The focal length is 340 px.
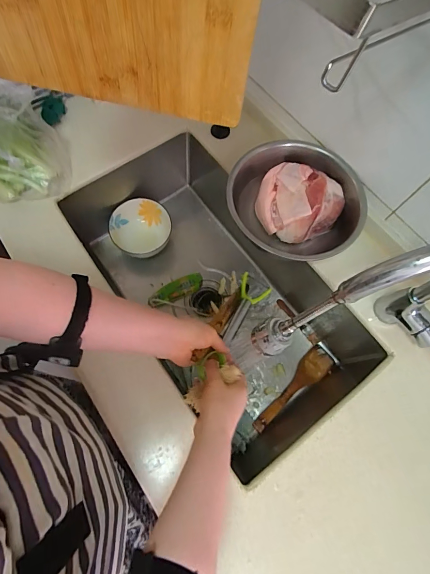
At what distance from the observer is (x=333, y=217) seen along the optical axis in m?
0.629

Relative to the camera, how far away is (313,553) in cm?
51.5

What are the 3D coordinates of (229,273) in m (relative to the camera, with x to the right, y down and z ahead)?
(0.036, -0.040, 0.891)

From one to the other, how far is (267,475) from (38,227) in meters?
0.599

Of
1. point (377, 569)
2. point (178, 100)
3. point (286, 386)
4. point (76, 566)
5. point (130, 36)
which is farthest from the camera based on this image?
point (286, 386)

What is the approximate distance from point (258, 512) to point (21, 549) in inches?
13.40

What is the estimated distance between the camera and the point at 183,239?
0.935m

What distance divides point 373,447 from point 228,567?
0.894 ft

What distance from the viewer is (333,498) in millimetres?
535

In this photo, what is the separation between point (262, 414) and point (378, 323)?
0.329m

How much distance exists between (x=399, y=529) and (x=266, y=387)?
1.087ft

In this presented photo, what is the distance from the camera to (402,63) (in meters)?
0.421

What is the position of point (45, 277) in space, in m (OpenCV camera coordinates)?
(-0.192, -0.012, 0.373)

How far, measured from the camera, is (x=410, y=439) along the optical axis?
0.565 metres

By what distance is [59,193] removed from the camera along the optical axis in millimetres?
655

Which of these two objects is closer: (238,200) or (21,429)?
(21,429)

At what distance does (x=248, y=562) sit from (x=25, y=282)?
485 mm

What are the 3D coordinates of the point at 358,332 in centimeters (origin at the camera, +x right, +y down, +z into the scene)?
(33.0, 9.9, 80.1)

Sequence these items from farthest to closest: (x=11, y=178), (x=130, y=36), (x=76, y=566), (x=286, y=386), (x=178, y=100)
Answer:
(x=286, y=386), (x=11, y=178), (x=76, y=566), (x=178, y=100), (x=130, y=36)

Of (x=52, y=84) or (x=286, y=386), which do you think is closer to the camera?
(x=52, y=84)

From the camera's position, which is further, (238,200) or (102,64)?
(238,200)

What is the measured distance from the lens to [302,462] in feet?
1.790

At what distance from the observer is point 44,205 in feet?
2.153
